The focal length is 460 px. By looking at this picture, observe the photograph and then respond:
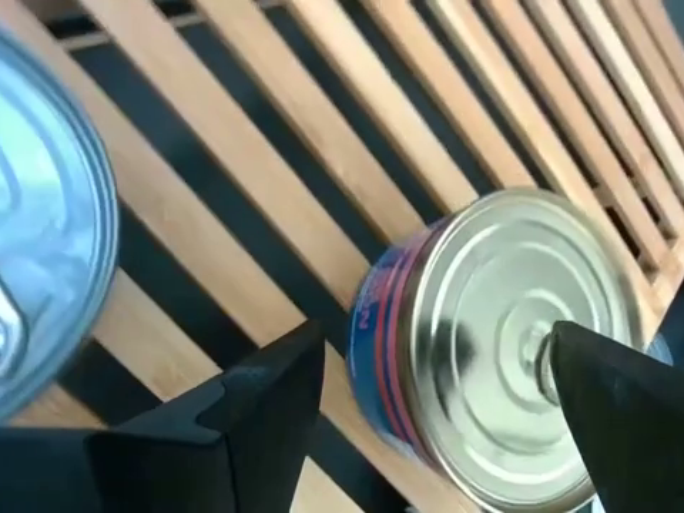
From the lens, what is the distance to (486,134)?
0.176 m

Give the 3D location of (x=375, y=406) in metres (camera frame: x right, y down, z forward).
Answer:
(0.009, 0.041, 0.125)

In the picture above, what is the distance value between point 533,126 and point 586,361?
0.449 ft

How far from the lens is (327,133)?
0.147 m

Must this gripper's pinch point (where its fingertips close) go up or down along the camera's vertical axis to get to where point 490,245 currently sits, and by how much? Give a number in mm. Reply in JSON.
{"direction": "up", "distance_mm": 23}

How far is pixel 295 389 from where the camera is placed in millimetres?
87

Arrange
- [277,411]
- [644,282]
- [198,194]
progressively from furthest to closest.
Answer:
[644,282] > [198,194] > [277,411]

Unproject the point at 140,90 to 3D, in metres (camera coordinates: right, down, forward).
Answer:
(-0.055, -0.045, 0.131)

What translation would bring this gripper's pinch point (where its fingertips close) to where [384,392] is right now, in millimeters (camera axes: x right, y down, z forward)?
(-9, 15, 9)

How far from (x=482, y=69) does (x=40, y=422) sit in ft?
0.595

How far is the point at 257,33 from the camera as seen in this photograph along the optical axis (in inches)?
5.63

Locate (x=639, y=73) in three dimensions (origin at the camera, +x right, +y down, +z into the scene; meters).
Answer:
(0.154, -0.095, 0.225)

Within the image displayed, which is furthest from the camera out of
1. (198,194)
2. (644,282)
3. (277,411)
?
(644,282)

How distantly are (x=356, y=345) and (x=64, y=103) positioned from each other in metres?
0.088

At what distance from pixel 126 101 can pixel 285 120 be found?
44 mm

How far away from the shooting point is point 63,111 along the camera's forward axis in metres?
0.090

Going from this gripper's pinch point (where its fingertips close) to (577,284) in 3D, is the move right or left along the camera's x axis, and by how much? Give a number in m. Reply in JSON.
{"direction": "right", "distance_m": 0.050}

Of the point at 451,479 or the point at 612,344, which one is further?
the point at 451,479

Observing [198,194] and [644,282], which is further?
[644,282]

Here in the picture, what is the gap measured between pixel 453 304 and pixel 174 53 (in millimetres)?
103

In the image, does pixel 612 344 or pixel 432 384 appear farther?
pixel 432 384

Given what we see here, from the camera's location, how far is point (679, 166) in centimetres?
23.4

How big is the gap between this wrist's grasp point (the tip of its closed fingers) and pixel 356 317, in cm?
3.1

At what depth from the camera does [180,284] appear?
12.7 centimetres

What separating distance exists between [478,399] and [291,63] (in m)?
0.113

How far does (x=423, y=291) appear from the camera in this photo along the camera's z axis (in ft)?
0.345

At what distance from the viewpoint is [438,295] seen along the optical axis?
10.6 cm
